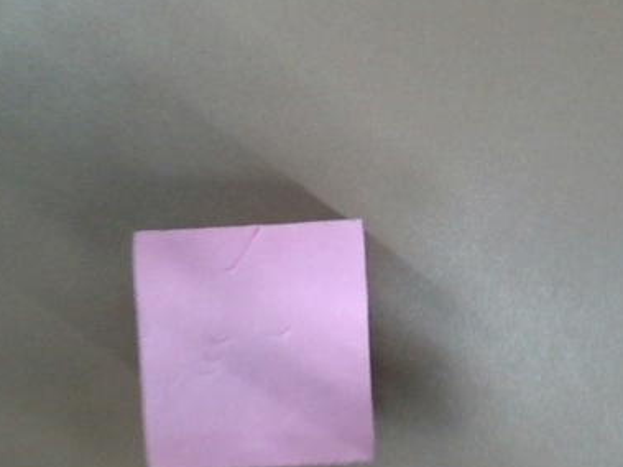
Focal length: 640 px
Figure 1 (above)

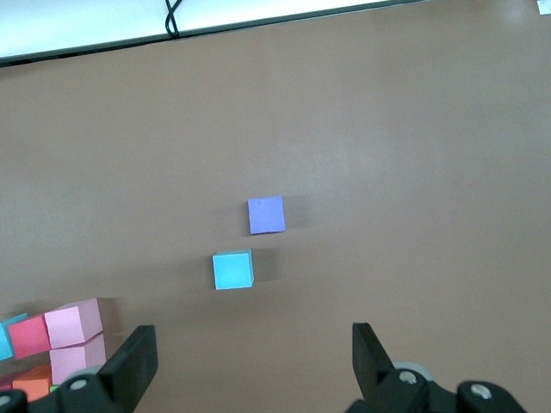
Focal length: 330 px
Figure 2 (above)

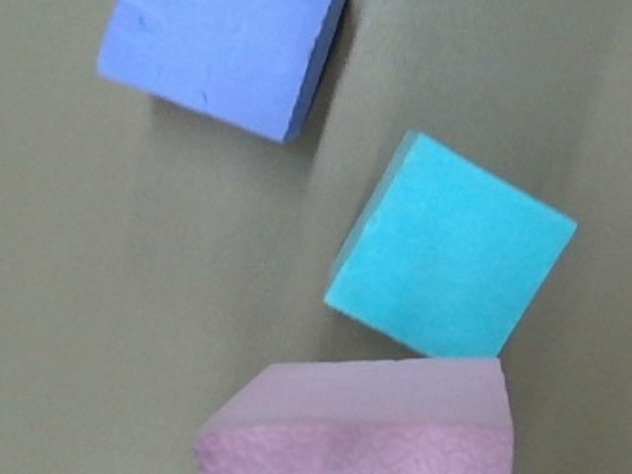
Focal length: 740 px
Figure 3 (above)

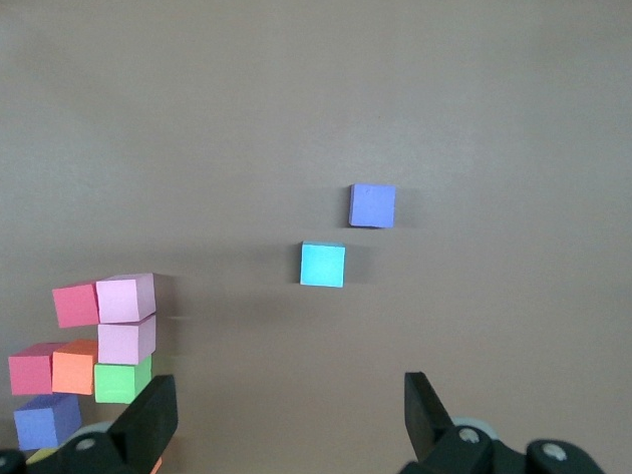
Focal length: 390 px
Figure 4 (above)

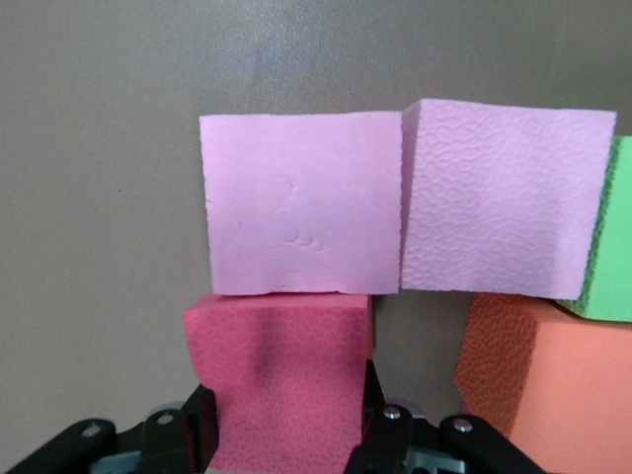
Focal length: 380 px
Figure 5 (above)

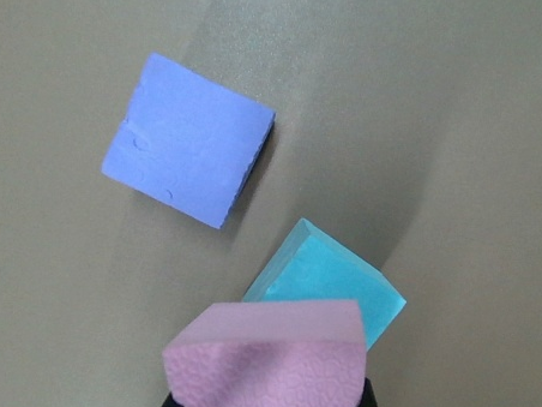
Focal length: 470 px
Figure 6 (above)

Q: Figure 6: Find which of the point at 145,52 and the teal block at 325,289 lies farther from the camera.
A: the point at 145,52
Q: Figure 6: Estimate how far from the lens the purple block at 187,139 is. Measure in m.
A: approximately 0.210 m
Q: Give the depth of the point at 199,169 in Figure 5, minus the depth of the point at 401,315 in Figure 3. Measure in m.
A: -0.051 m
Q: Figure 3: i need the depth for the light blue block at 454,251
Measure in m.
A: approximately 0.228 m
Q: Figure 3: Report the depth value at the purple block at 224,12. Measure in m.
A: approximately 0.221 m
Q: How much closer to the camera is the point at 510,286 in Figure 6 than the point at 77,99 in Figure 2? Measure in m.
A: 0.350 m
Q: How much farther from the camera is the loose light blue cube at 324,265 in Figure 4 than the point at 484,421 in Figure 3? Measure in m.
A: 0.423 m
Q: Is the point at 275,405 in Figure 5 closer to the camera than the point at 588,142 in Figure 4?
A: yes
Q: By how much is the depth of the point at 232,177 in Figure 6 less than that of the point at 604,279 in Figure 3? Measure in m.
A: 0.071 m
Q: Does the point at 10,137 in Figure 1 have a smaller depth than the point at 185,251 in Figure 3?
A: yes
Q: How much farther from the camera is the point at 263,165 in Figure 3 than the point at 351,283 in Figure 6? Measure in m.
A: 0.068 m
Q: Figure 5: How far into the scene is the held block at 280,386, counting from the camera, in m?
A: approximately 0.127 m
